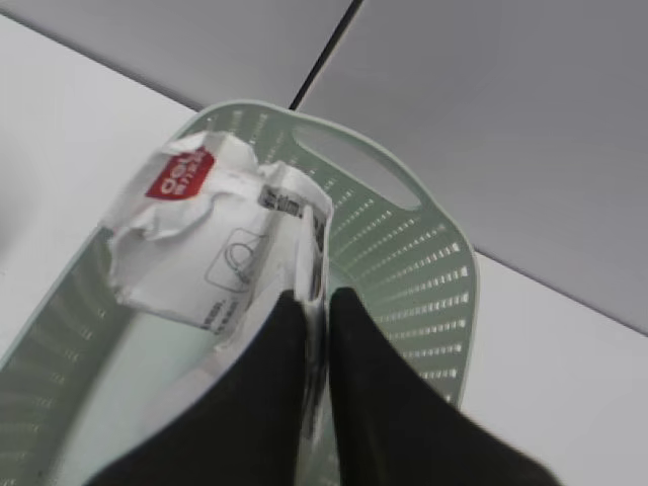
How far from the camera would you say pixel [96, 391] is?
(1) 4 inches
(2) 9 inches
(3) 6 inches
(2) 9 inches
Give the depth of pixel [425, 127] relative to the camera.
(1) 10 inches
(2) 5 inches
(1) 10 inches
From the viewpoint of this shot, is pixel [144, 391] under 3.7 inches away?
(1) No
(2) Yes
(1) No
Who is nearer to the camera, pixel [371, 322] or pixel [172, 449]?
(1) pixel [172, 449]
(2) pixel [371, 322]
(1) pixel [172, 449]
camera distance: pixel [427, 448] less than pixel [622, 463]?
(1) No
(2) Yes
(2) Yes
